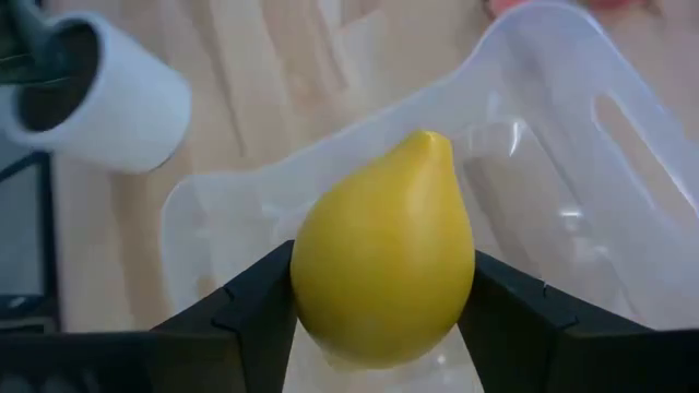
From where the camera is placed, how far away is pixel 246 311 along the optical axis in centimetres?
6.3

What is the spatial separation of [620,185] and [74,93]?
0.32m

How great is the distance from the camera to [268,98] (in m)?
0.26

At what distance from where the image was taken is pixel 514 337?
7.4 centimetres

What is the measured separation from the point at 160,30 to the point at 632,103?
1.166ft

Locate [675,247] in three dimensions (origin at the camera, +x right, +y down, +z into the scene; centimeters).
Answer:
(15.6, 2.5, 16.8)

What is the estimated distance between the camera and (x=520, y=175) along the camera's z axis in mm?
196

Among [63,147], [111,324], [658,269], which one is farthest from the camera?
[111,324]

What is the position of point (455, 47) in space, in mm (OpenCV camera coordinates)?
(68, -93, 224)

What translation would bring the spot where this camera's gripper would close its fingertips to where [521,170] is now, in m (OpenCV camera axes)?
(0.086, -0.032, 0.087)

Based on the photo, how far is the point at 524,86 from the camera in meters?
0.21

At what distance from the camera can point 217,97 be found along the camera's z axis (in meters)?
0.27

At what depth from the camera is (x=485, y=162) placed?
20.3cm

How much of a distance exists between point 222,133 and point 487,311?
233 mm

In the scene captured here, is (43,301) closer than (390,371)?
No

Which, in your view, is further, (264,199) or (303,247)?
(264,199)

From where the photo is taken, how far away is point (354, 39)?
24.8cm

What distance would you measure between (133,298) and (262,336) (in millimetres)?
243

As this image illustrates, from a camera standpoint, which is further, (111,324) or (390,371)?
(111,324)

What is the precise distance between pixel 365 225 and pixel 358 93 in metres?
0.18

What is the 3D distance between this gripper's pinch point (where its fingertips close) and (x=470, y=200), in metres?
0.11

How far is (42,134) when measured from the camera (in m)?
0.21

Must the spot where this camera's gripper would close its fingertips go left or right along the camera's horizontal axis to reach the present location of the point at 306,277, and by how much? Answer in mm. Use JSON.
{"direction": "left", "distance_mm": 20}

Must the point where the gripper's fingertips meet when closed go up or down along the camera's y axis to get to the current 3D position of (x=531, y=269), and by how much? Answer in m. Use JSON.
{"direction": "down", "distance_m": 0.020}

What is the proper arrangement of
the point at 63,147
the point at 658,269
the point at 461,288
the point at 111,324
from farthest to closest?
1. the point at 111,324
2. the point at 63,147
3. the point at 658,269
4. the point at 461,288

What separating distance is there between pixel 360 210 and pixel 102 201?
293 millimetres

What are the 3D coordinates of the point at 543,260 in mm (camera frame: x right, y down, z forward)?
(101, 34, 183)
